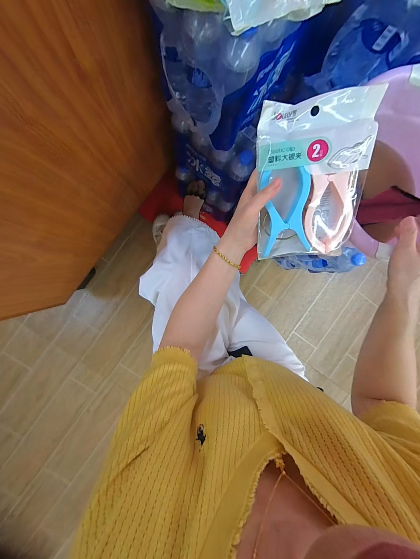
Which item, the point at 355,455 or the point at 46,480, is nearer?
the point at 355,455

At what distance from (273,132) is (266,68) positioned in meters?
0.18

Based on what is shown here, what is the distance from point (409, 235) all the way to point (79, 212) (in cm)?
67.8

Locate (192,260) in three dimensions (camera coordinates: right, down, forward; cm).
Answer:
(-3.5, -3.9, 40.8)

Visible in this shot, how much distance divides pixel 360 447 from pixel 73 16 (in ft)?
2.03

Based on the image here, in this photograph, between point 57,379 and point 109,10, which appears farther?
point 57,379

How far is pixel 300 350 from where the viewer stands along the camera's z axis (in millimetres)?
1012

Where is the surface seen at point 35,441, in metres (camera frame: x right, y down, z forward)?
(-0.835, 0.775, 0.965)

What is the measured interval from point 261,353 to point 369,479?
0.29m

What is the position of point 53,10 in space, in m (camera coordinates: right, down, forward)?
(-0.189, -0.326, 0.244)

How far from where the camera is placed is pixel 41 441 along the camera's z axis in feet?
3.17

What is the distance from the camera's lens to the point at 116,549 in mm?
149

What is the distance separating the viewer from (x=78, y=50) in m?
0.29

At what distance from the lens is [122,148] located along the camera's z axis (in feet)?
1.66

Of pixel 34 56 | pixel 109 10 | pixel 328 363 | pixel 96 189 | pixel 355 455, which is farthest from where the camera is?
pixel 328 363

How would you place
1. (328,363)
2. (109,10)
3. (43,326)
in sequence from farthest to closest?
1. (328,363)
2. (43,326)
3. (109,10)

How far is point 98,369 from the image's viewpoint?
3.127 feet

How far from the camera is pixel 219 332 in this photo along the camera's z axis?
421 millimetres

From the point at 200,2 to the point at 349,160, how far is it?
0.26 metres

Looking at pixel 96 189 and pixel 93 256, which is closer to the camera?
pixel 96 189

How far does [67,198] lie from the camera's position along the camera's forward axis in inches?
18.06

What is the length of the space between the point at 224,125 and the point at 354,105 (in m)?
0.25

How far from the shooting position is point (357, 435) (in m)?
0.23
